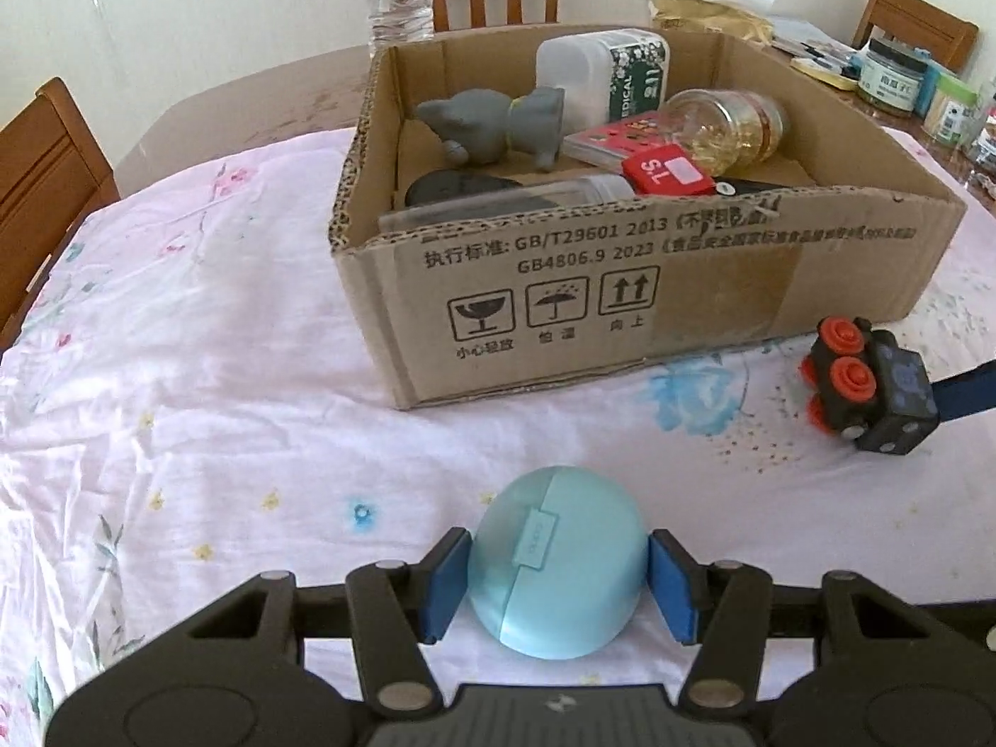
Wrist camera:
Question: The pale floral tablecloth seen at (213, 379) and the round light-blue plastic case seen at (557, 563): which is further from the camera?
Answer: the pale floral tablecloth

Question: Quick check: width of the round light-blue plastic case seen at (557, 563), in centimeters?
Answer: 4.8cm

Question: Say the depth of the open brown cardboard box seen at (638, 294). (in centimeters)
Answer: 16.9cm

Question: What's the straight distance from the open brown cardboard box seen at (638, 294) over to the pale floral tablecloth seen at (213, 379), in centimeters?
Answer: 17.8cm

